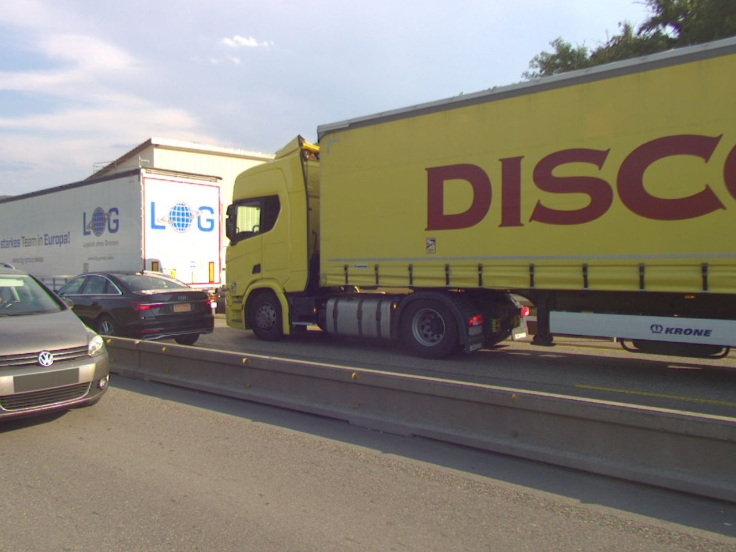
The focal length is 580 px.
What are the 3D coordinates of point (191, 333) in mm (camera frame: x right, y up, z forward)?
(-2951, -943, 9378)

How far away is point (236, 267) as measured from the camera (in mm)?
11989

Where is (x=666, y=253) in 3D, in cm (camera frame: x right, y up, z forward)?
(360, 27, 745)

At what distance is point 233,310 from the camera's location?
1199 centimetres

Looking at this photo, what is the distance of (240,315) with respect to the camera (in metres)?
12.0

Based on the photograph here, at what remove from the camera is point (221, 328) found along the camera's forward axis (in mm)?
9972

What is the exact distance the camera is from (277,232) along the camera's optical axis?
11.2m

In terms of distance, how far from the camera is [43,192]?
17.2m

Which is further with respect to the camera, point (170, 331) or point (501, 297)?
point (501, 297)

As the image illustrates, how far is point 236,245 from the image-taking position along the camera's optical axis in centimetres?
1191

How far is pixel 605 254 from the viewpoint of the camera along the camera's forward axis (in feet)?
25.7

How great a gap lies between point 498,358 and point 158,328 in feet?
17.6

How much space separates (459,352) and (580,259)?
96.1 inches

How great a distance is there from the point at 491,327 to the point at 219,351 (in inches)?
186

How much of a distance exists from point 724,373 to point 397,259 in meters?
4.56

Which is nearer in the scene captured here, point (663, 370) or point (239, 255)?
point (663, 370)

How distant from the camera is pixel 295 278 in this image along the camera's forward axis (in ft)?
35.9

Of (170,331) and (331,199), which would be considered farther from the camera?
(331,199)

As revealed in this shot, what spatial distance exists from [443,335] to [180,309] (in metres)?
4.34

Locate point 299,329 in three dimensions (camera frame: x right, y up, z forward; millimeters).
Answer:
(-1383, -1047, 11439)

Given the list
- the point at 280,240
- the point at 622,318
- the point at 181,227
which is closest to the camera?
the point at 622,318

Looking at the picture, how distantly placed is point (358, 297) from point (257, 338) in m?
2.21

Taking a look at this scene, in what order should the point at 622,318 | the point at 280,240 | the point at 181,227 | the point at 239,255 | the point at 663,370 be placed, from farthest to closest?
1. the point at 181,227
2. the point at 239,255
3. the point at 280,240
4. the point at 622,318
5. the point at 663,370
